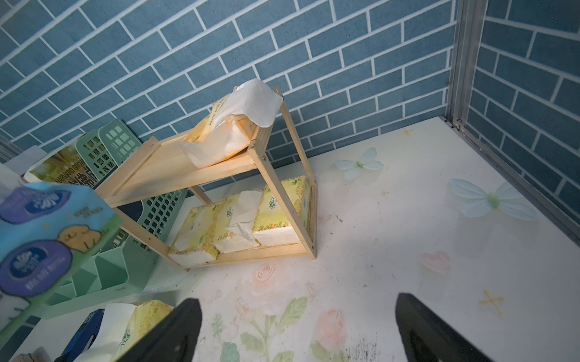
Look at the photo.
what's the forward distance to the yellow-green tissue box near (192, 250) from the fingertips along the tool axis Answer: About 9.8 in.
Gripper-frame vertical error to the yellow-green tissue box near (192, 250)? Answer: The gripper should go 7.9 in down.
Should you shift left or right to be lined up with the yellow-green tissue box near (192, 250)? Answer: Hmm, left.
